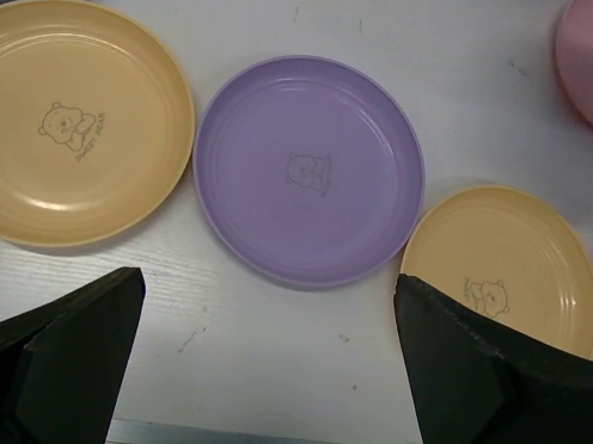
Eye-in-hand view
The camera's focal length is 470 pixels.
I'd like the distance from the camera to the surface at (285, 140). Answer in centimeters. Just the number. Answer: 41.4
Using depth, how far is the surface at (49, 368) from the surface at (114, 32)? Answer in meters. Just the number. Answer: 0.358
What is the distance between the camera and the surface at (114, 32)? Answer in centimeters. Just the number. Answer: 38.1
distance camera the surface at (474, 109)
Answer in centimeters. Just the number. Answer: 47.0
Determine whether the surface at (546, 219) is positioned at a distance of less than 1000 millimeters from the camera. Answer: Yes.
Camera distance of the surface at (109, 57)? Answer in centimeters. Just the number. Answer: 38.5
